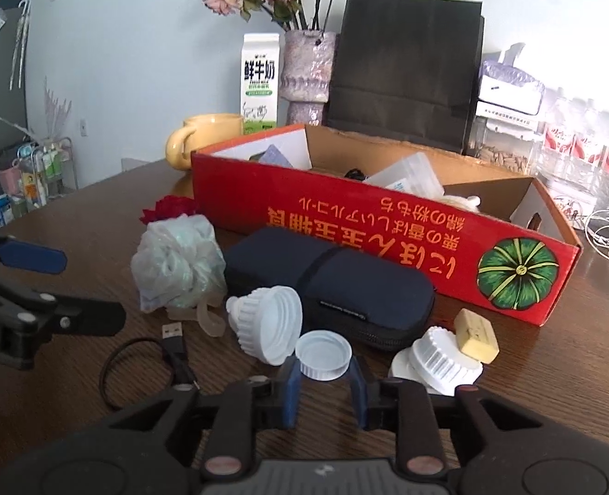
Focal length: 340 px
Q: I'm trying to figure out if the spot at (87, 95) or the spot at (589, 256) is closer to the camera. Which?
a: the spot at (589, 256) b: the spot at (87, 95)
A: a: the spot at (589, 256)
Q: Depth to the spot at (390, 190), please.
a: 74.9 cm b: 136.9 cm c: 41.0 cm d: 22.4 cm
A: d: 22.4 cm
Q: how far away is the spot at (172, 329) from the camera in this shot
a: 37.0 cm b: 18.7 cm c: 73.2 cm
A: b: 18.7 cm
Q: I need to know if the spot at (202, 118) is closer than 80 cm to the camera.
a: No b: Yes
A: b: Yes
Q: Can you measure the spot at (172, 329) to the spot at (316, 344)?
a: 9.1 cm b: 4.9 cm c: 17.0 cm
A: a: 9.1 cm
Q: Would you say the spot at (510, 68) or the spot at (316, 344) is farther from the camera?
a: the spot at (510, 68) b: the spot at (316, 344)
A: a: the spot at (510, 68)
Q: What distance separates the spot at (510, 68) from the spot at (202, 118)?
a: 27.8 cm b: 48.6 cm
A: b: 48.6 cm
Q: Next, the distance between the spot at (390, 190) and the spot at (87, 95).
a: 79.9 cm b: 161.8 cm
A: b: 161.8 cm
